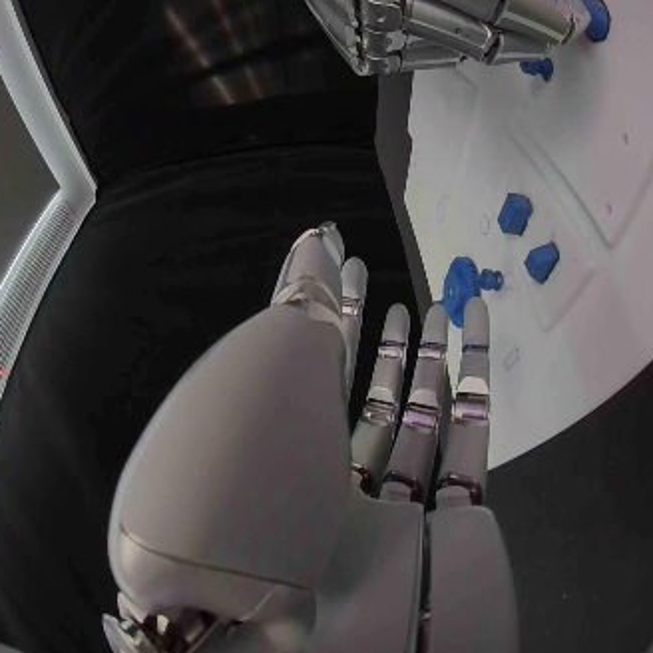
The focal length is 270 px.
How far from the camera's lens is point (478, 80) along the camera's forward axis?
0.184 meters

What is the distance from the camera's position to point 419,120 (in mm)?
320

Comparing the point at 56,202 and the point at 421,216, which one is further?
the point at 56,202

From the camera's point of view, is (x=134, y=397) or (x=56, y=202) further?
(x=56, y=202)

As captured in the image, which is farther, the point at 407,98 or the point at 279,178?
the point at 279,178

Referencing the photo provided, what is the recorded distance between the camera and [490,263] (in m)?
0.218

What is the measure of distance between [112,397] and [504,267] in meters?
0.925

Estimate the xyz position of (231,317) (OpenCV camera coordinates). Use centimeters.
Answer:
(-26.9, -2.0, 73.7)

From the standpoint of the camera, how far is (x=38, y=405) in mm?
612

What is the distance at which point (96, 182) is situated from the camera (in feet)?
3.666

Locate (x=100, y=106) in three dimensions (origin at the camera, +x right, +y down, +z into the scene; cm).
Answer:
(-102.6, -84.7, 80.3)

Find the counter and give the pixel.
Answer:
(604, 168)

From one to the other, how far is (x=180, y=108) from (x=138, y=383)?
0.956 meters

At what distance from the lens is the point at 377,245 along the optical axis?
2.709ft

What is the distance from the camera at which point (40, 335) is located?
75.3cm

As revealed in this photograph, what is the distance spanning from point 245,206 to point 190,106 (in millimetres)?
489

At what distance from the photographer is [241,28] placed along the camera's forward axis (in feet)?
2.332

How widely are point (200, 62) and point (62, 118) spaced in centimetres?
83.5
